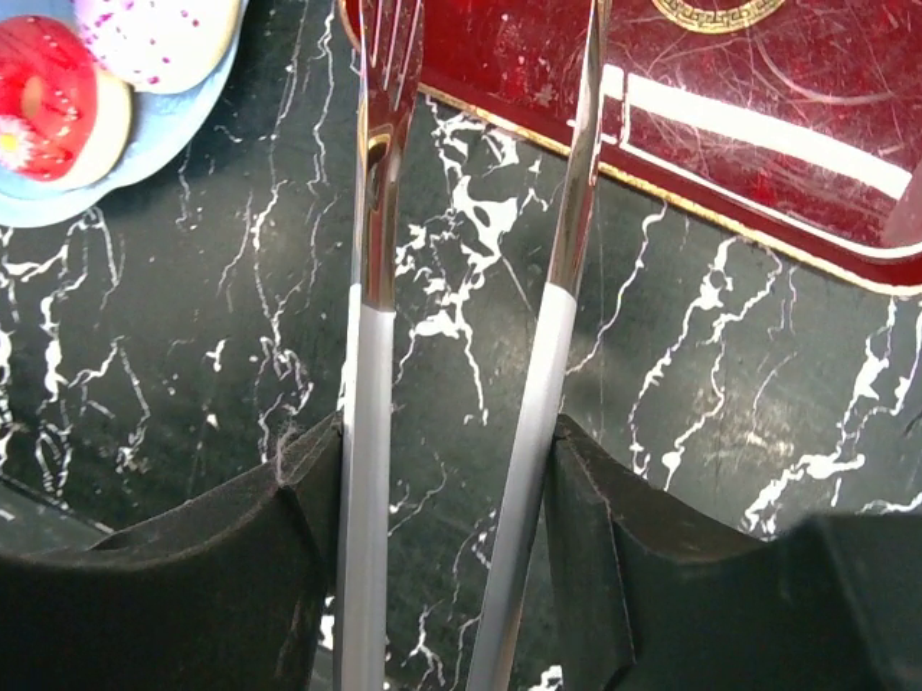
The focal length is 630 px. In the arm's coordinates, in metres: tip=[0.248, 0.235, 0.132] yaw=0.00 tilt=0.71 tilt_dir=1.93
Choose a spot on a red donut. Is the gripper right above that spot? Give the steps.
Red donut: pixel (49, 101)
Going straight down, the gripper lands at: (537, 335)
Offset right in the image ≈ -0.186 m
Offset up in the image ≈ 0.092 m
Image right, in the arm's axes = (cos(yaw), sin(yaw)) = (cos(0.00), sin(0.00)) = (1.000, 0.000)
Image up, in the arm's axes = (-sin(yaw), cos(yaw)) = (0.000, 1.000)
Move = offset right · image right + offset up · image up = -0.186 · (1.000, 0.000) + 0.092 · (0.000, 1.000) = (-0.186, 0.092) m
Goal = tip + move = (0.248, 0.235) + (-0.186, 0.092) = (0.062, 0.327) m
Distance to move = √((-0.186)² + 0.092²) = 0.208 m
Lined up (within 0.02 m)? 0.208 ≥ 0.02, so no
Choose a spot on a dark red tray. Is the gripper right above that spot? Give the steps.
Dark red tray: pixel (863, 128)
Going straight down, the gripper lands at: (537, 335)
Offset right in the image ≈ 0.112 m
Offset up in the image ≈ 0.078 m
Image right, in the arm's axes = (cos(yaw), sin(yaw)) = (cos(0.00), sin(0.00)) = (1.000, 0.000)
Image up, in the arm's axes = (-sin(yaw), cos(yaw)) = (0.000, 1.000)
Move = offset right · image right + offset up · image up = 0.112 · (1.000, 0.000) + 0.078 · (0.000, 1.000) = (0.112, 0.078) m
Goal = tip + move = (0.248, 0.235) + (0.112, 0.078) = (0.360, 0.313) m
Distance to move = √(0.112² + 0.078²) = 0.136 m
Lined up (within 0.02 m)? 0.136 ≥ 0.02, so no
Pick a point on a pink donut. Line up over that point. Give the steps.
Pink donut: pixel (159, 42)
Going straight down, the gripper lands at: (537, 335)
Offset right in the image ≈ -0.130 m
Offset up in the image ≈ 0.109 m
Image right, in the arm's axes = (cos(yaw), sin(yaw)) = (cos(0.00), sin(0.00)) = (1.000, 0.000)
Image up, in the arm's axes = (-sin(yaw), cos(yaw)) = (0.000, 1.000)
Move = offset right · image right + offset up · image up = -0.130 · (1.000, 0.000) + 0.109 · (0.000, 1.000) = (-0.130, 0.109) m
Goal = tip + move = (0.248, 0.235) + (-0.130, 0.109) = (0.118, 0.344) m
Distance to move = √((-0.130)² + 0.109²) = 0.170 m
Already lined up (within 0.02 m)? 0.170 ≥ 0.02, so no
